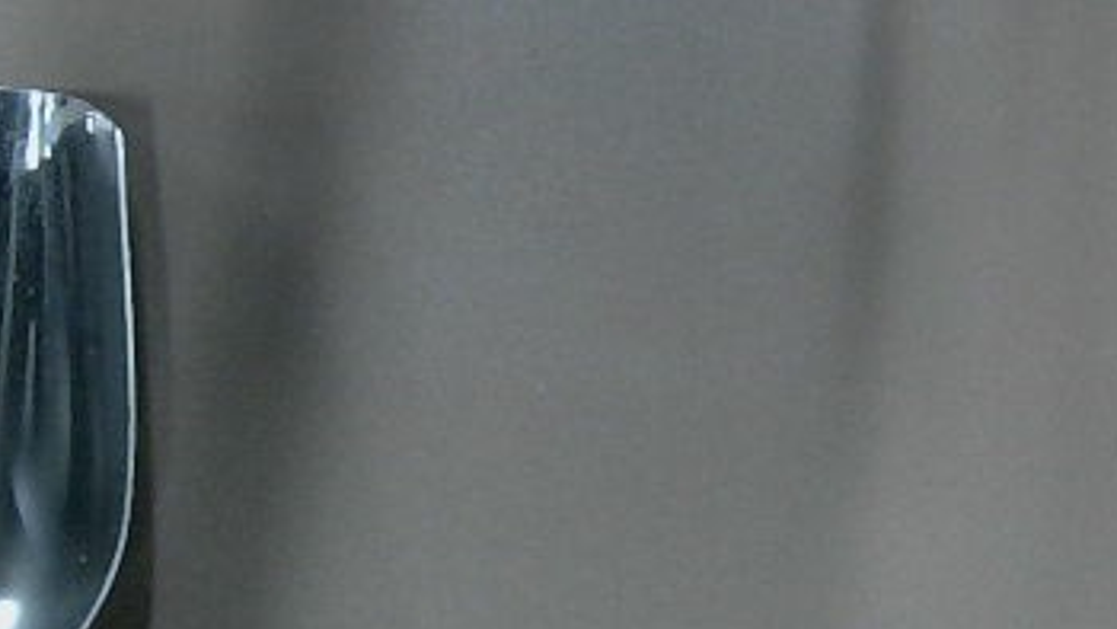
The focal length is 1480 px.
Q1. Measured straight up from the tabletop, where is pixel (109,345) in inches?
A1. Its height is 0.8 inches.

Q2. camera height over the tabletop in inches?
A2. The camera is at 13.1 inches.

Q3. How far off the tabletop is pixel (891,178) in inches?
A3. Its height is 0.0 inches.

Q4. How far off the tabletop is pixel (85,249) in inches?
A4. Its height is 0.6 inches.

